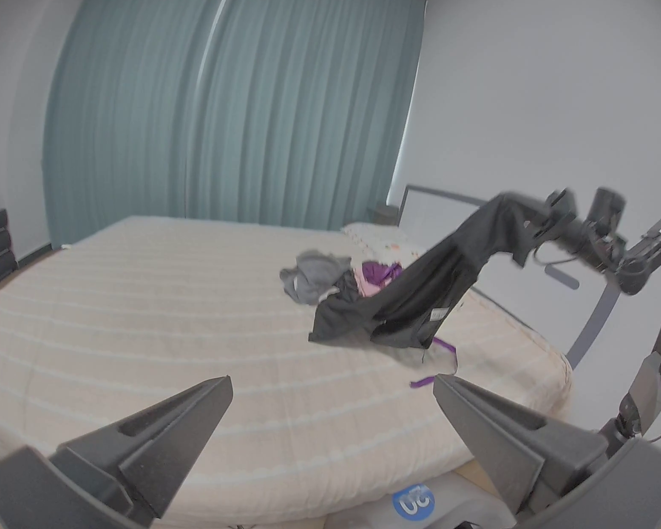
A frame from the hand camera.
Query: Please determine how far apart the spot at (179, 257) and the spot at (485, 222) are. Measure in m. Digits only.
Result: 1.0
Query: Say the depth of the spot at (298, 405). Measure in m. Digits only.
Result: 0.3
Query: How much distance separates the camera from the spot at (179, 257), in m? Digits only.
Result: 0.8
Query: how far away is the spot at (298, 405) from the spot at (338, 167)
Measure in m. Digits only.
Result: 1.7
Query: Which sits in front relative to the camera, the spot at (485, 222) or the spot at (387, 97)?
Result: spot at (485, 222)
